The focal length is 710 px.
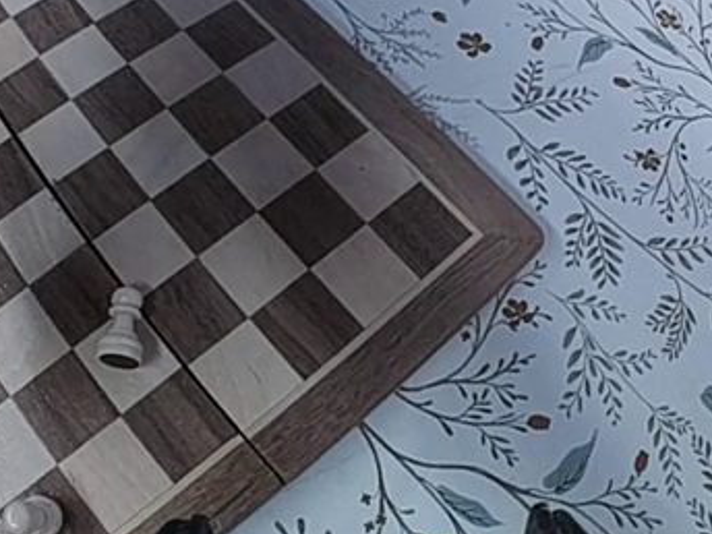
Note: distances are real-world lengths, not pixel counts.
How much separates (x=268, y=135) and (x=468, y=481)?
160 mm

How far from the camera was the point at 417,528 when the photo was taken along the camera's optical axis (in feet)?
0.849

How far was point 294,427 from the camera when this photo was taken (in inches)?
9.53

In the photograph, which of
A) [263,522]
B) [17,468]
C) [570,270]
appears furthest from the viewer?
[570,270]

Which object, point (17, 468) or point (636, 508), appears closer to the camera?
point (17, 468)

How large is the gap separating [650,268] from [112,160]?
0.797ft

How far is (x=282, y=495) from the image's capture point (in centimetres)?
25.7

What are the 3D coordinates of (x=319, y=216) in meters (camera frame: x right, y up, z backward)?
(-0.014, 0.020, -0.272)

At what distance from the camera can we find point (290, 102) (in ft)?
0.949

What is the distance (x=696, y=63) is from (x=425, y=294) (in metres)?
0.233

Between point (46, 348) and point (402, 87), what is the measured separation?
0.654 feet

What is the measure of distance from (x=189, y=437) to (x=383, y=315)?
83mm

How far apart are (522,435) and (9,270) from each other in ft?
0.693

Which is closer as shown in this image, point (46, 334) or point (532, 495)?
point (46, 334)

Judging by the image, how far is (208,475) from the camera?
232 mm

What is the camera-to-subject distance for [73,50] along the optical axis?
0.285m

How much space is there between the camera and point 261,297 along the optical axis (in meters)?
0.257

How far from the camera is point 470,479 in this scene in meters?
0.268

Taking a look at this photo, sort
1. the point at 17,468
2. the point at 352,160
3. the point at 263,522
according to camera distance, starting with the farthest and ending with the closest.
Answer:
the point at 352,160
the point at 263,522
the point at 17,468

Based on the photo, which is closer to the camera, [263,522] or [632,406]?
[263,522]

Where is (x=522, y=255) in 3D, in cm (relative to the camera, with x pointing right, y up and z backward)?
(6.7, 0.4, -27.8)

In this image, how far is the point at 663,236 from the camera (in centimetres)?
31.8

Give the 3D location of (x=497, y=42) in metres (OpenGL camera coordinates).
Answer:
(0.074, 0.115, -0.347)
